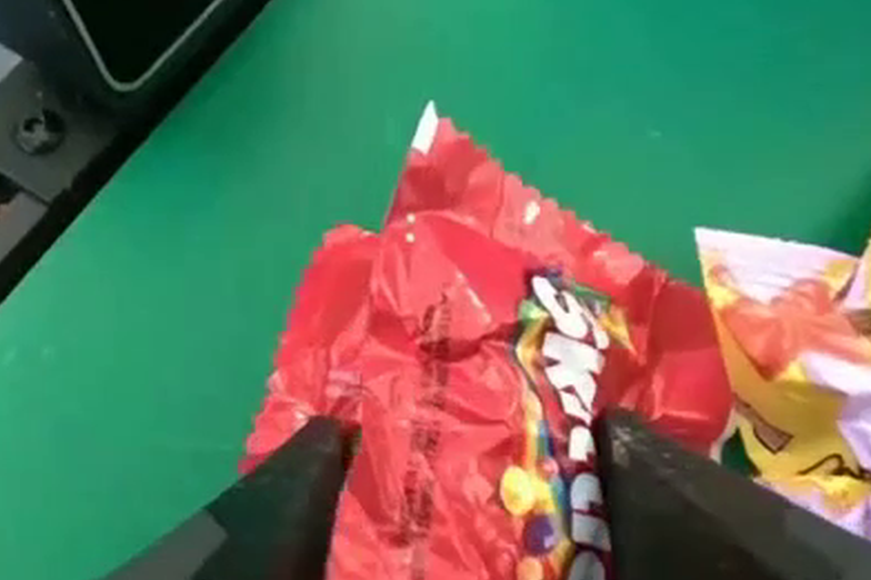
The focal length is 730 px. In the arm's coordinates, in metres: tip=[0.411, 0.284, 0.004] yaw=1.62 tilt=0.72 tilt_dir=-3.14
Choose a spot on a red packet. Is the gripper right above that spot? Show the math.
Red packet: pixel (454, 430)
Going straight down, the gripper lands at: (466, 458)
Offset right in the image ≈ -0.004 m
Offset up in the image ≈ 0.000 m
Image right, in the arm's axes = (cos(yaw), sin(yaw)) = (cos(1.62), sin(1.62)) = (-0.049, 0.999)
Image up, in the arm's axes = (-sin(yaw), cos(yaw)) = (-0.999, -0.049)
Move = offset right × image right + offset up × image up = -0.004 × (-0.049, 0.999) + 0.000 × (-0.999, -0.049) = (0.000, -0.004) m
New position = tip + move = (0.411, 0.284) + (0.000, -0.004) = (0.411, 0.280) m
Distance to move = √(0.000² + (-0.004)²) = 0.004 m
Lined up (within 0.02 m)? 0.004 < 0.02, so yes
